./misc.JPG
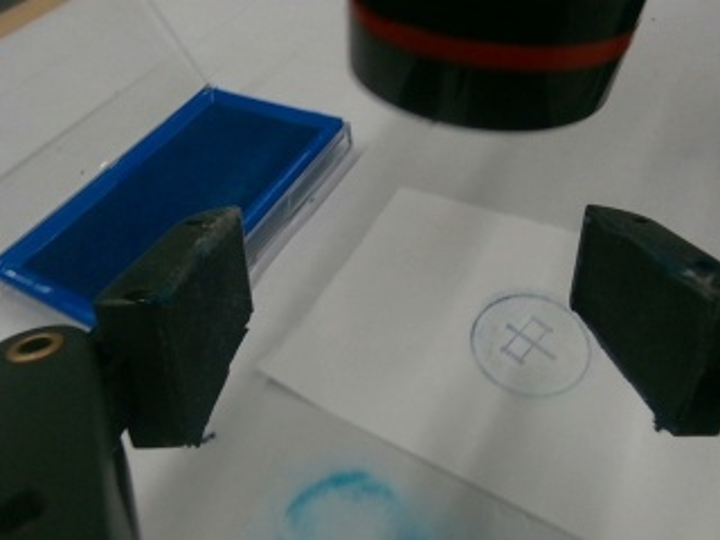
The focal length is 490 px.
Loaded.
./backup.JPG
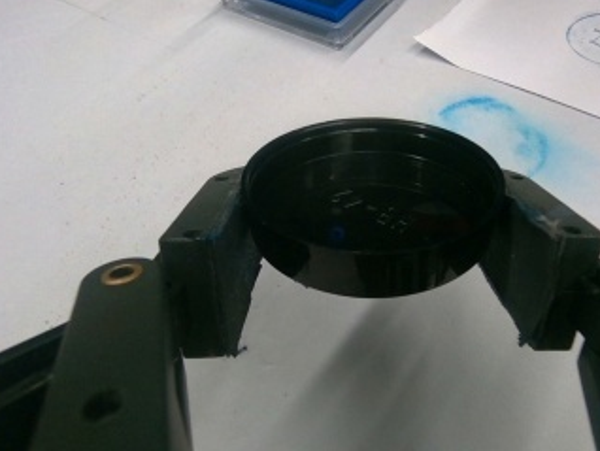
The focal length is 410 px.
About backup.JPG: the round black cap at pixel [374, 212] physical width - 49 mm
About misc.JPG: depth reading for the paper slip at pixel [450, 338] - 170 mm
